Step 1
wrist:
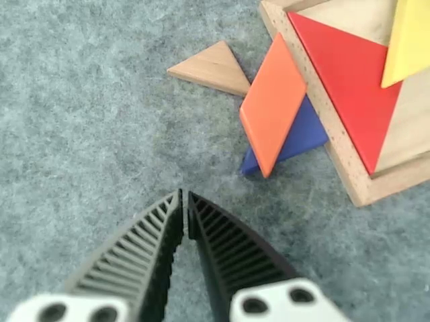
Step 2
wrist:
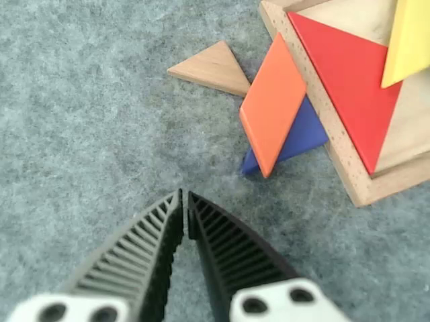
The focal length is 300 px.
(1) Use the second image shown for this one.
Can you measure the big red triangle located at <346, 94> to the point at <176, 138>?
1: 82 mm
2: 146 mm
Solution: 1
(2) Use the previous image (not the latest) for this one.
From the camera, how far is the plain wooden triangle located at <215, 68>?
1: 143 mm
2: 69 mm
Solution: 1
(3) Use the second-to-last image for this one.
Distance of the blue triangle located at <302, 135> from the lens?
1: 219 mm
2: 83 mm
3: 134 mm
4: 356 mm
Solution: 3
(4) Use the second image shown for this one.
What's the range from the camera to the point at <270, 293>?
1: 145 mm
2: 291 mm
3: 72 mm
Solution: 3
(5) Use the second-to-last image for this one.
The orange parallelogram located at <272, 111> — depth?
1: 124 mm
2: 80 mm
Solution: 1
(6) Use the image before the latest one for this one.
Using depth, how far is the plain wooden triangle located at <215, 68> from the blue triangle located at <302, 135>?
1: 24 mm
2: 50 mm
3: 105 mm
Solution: 2
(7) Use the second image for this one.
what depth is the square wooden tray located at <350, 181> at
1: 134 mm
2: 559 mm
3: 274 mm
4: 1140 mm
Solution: 1
